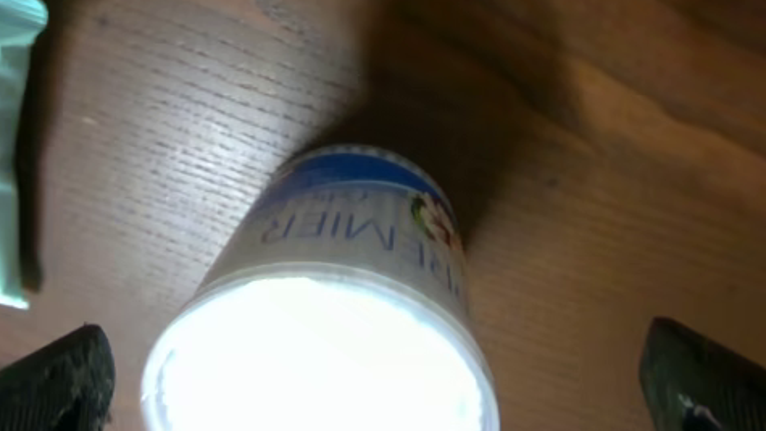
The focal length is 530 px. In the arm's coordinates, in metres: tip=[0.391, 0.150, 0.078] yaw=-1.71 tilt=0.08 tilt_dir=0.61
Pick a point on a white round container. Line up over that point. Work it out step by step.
White round container: at (345, 244)
Spot straight below the gripper: (370, 329)
Gap right in the picture ≈ -0.007 m
Gap up in the picture ≈ 0.011 m
Picture right, in the arm's axes = (cos(yaw), sin(yaw)) = (cos(-1.71), sin(-1.71)) = (-0.139, -0.990)
Picture up, in the arm's axes = (-sin(yaw), cos(yaw)) = (0.990, -0.139)
Move = gap right · picture right + gap up · picture up = -0.007 · (-0.139, -0.990) + 0.011 · (0.990, -0.139) = (0.012, 0.005) m
New position = tip + move = (0.391, 0.150) + (0.012, 0.005) = (0.403, 0.155) m
Distance to move = √(0.012² + 0.005²) = 0.013 m
Lined up already (within 0.02 m)? 0.013 < 0.02, so yes
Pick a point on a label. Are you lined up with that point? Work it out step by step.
Label: at (352, 210)
Spot straight below the gripper: (370, 329)
Gap right in the picture ≈ -0.007 m
Gap up in the picture ≈ 0.012 m
Picture right, in the arm's axes = (cos(yaw), sin(yaw)) = (cos(-1.71), sin(-1.71)) = (-0.139, -0.990)
Picture up, in the arm's axes = (-sin(yaw), cos(yaw)) = (0.990, -0.139)
Move = gap right · picture right + gap up · picture up = -0.007 · (-0.139, -0.990) + 0.012 · (0.990, -0.139) = (0.013, 0.005) m
New position = tip + move = (0.391, 0.150) + (0.013, 0.005) = (0.404, 0.155) m
Distance to move = √(0.013² + 0.005²) = 0.014 m
Lined up (within 0.02 m)? 0.014 < 0.02, so yes
